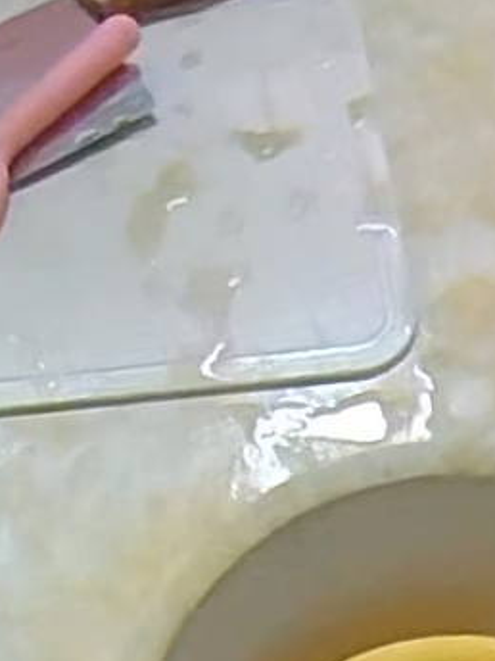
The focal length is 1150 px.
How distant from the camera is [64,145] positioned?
0.515m

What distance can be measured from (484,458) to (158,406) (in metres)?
0.131

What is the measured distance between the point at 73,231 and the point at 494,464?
0.664 ft

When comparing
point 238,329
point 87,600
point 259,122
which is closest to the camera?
point 87,600

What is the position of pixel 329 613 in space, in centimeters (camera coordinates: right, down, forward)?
(3.4, 11.8, 47.6)

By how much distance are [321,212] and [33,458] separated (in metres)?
0.164

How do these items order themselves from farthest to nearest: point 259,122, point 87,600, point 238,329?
point 259,122 > point 238,329 > point 87,600

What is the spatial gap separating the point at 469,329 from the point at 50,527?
187 millimetres

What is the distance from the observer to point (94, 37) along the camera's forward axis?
1.736 feet

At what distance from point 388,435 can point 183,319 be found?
0.097 metres

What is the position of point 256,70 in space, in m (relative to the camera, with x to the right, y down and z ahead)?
(0.004, -0.123, 0.545)

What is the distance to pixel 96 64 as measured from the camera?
20.78 inches

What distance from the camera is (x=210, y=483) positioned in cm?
44.3

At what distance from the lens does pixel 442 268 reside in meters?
0.487

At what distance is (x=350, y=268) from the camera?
0.487 metres

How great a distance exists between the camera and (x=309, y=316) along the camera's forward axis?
0.475 meters

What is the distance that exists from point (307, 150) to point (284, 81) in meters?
0.042

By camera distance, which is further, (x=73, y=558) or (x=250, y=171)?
(x=250, y=171)

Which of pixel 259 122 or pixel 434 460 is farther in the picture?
pixel 259 122

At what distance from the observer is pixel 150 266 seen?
486 mm

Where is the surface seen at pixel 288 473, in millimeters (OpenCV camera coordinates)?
(16, 55, 442)

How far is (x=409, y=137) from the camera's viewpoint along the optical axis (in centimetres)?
52.6
